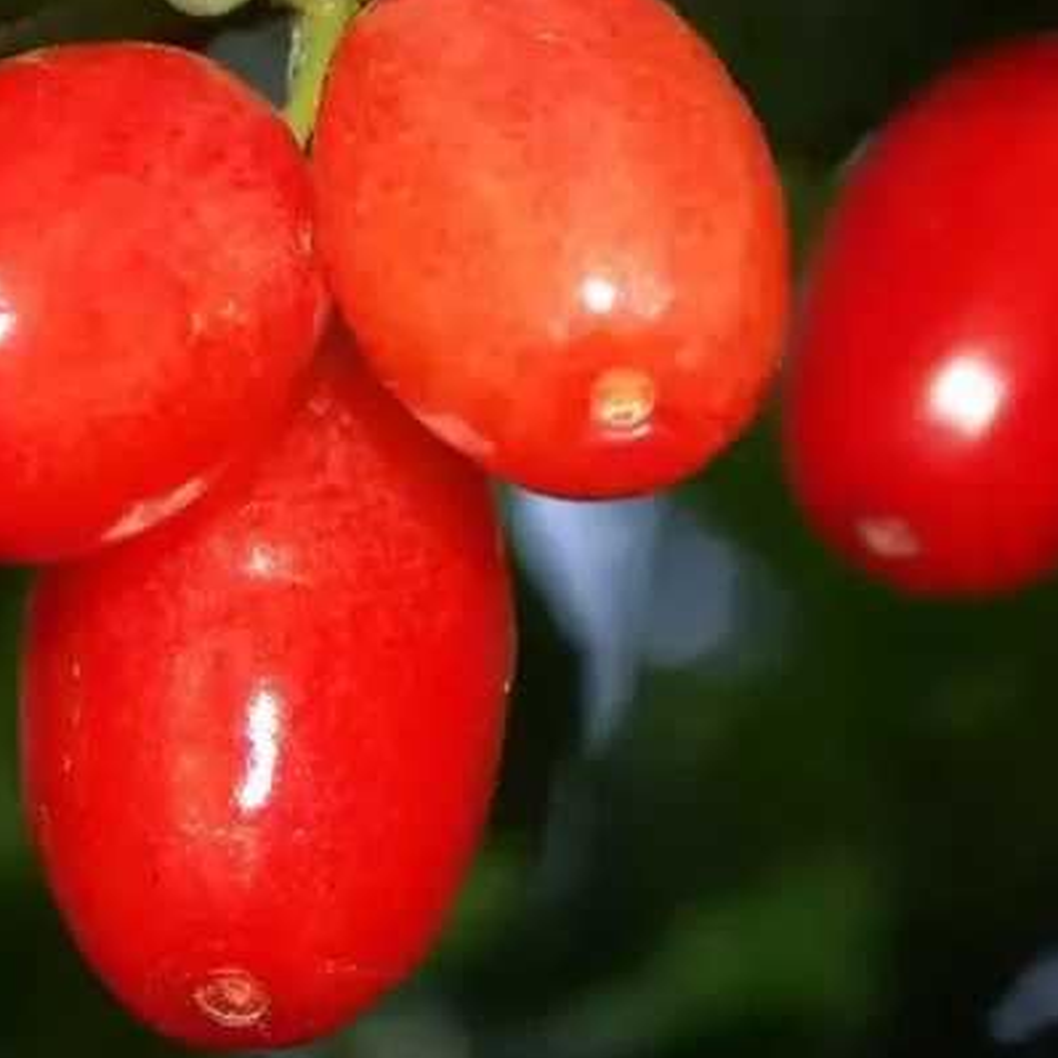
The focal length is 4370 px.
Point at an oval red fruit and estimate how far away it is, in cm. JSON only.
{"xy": [277, 724], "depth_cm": 10.5}
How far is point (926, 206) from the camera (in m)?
0.14
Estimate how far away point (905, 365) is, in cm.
13.4
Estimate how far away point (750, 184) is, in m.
0.10
